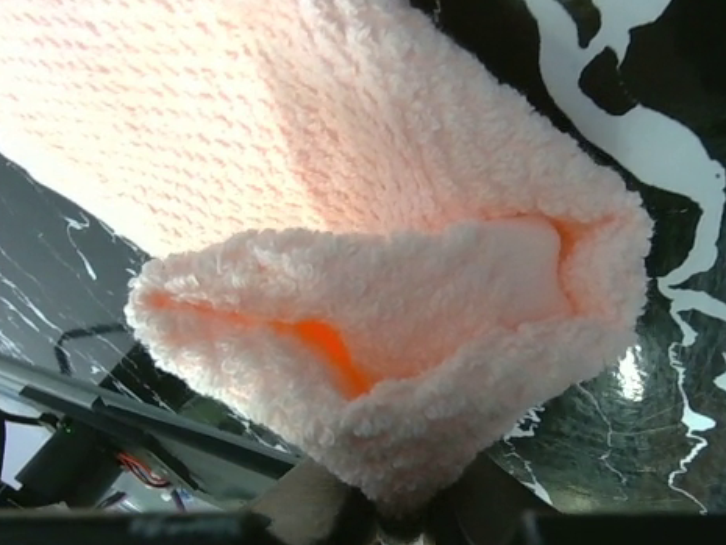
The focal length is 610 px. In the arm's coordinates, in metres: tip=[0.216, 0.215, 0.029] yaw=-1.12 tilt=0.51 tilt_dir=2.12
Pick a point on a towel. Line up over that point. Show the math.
Towel: pixel (392, 261)
Where the gripper would land: (441, 337)
Gap right in the picture ~ 0.005 m (measured parallel to the ground, though from here the point appears left of the landing spot)
Gap up in the picture ~ 0.061 m
Picture right, in the arm's axes = (cos(yaw), sin(yaw)) = (cos(-1.12), sin(-1.12)) = (0.436, -0.900)
Picture up, in the arm's axes = (-sin(yaw), cos(yaw)) = (0.900, 0.436)
Move = gap right * picture right + gap up * picture up = 0.005 * (0.436, -0.900) + 0.061 * (0.900, 0.436) = (0.057, 0.022) m
New position = tip + move = (0.216, 0.215) + (0.057, 0.022) = (0.273, 0.237) m
Length of the move = sqrt(0.057**2 + 0.022**2) = 0.061 m
Lined up to begin with (within 0.02 m)? 0.061 >= 0.02, so no
